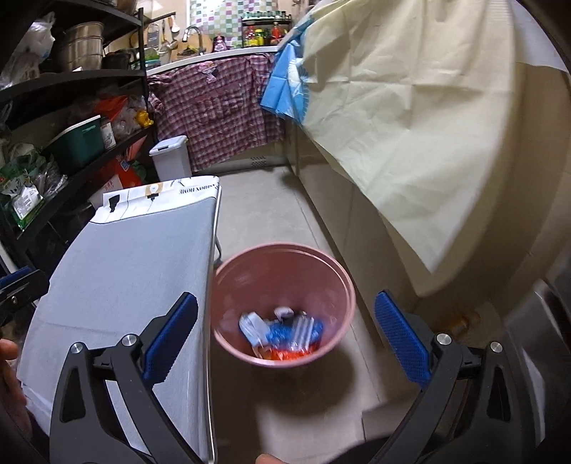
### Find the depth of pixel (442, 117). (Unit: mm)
roughly 141mm

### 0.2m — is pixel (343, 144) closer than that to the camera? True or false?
false

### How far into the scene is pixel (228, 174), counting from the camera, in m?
roughly 1.425m

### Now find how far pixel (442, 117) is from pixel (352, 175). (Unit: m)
roughly 0.166m

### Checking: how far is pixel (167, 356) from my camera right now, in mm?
roughly 70mm

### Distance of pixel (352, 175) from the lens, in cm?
roughly 29.9cm

